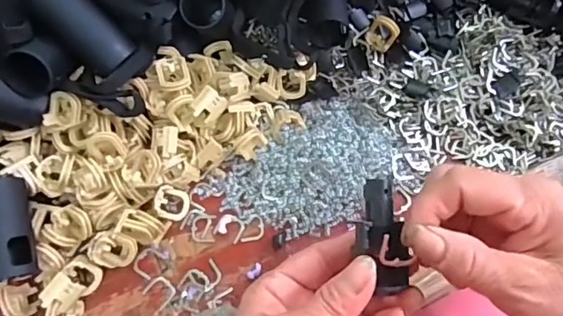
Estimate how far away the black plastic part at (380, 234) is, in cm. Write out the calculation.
Endpoints: (366, 179), (394, 295)
Actual size: about 5.5 cm
Size in the image = sqrt((394 - 366)^2 + (295 - 179)^2) = 119 px
Focal length: about 510 px
Depth = focal length * actual size / size in the image = 510 * 5.5 / 119 = 23.6 cm
